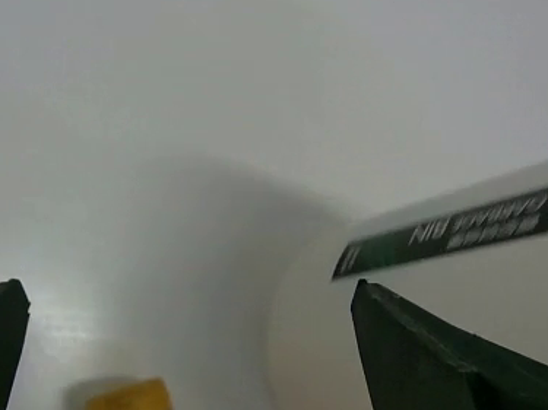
Input: The spot at pixel (200, 186) and the spot at pixel (412, 86): distance (cm)?
Output: 22.8 centimeters
Input: Work out how far the spot at pixel (525, 276) is from the camera's viewpoint. Report lengths in cm.
Output: 21.3 centimeters
Input: Along the viewing direction, how far away is the bin at (485, 311) (cm)?
Output: 22.1 centimeters
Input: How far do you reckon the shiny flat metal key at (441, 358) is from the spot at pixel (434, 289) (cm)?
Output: I don't see the shiny flat metal key anywhere in the frame.
